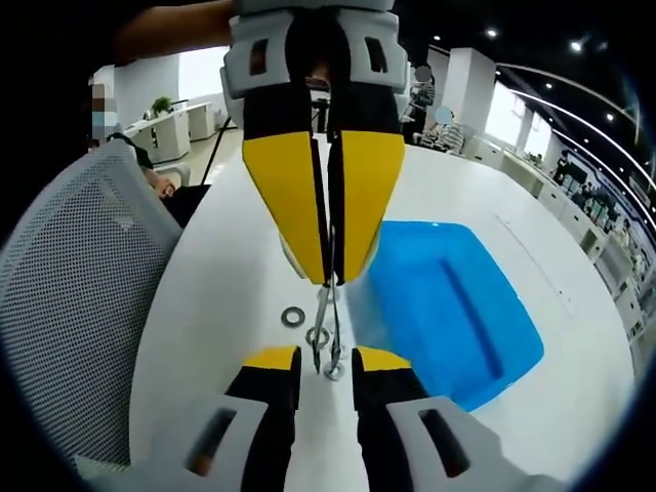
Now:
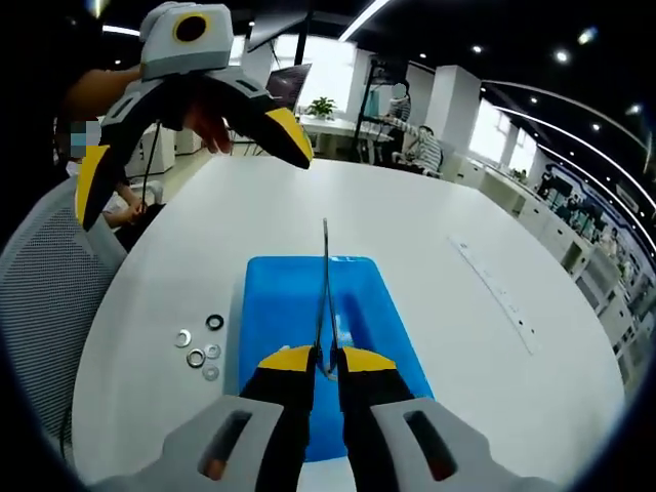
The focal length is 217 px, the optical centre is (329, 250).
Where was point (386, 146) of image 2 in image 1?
[407, 126]
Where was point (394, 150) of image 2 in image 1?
[414, 131]
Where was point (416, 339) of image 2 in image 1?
hidden
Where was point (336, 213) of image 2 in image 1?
[401, 187]
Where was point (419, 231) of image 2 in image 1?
[472, 207]
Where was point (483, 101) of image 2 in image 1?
[498, 84]
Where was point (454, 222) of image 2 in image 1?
[495, 201]
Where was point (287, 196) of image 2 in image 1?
hidden
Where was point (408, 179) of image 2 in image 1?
[445, 159]
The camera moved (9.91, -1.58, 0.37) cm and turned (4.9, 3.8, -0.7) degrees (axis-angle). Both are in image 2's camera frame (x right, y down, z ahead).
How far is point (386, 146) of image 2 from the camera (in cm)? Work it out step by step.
Same point in image 1: (407, 126)
Lens distortion: too large to triangulate
Estimated depth ≈ 211.7 cm
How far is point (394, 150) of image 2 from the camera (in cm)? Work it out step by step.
Same point in image 1: (414, 131)
Lens distortion: too large to triangulate
Estimated depth ≈ 214.5 cm
